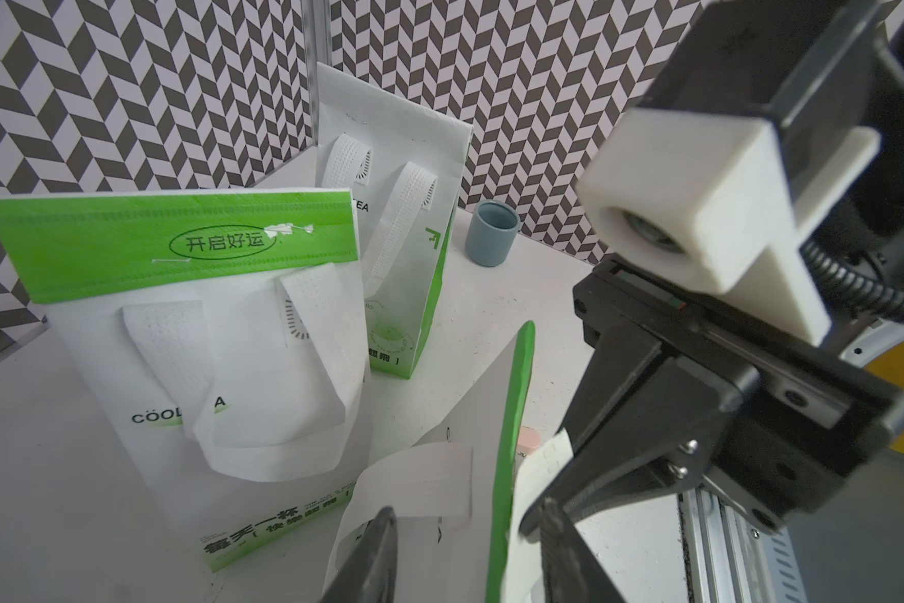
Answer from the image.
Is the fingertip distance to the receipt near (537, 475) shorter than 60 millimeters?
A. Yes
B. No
A
